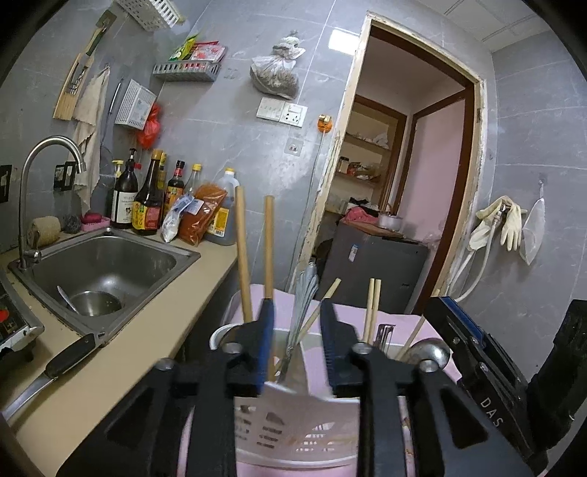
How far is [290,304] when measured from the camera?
17.53 inches

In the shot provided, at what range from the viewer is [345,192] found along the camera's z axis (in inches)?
82.24

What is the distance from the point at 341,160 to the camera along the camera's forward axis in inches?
78.35

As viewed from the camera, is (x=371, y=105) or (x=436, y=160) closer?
(x=436, y=160)

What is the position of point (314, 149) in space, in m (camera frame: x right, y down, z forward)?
(0.072, -0.349, 0.744)

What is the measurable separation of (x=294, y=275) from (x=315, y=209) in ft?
0.862

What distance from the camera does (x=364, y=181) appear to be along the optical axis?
2.052 metres

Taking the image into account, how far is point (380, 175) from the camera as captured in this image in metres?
2.037

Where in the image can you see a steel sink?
[99, 268]

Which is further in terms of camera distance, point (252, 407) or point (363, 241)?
point (363, 241)

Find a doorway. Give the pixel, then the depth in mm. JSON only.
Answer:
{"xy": [415, 165], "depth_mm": 1653}

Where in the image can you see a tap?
[54, 139]

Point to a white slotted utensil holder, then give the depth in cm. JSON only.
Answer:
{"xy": [294, 415], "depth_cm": 11.2}

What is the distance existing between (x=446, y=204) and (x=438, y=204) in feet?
0.289

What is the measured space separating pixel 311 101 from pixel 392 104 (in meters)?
1.650

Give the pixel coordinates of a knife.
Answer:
[55, 367]

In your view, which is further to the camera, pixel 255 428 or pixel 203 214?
pixel 203 214

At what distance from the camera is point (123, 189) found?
1.754 ft

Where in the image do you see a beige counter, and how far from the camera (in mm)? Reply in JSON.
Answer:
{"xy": [121, 352], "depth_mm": 193}

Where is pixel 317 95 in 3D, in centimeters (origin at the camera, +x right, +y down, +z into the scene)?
(8.2, -55.8, 68.9)

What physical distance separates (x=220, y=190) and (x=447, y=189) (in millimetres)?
1342

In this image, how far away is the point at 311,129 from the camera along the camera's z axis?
72.4 centimetres

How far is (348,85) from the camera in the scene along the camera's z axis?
685 mm
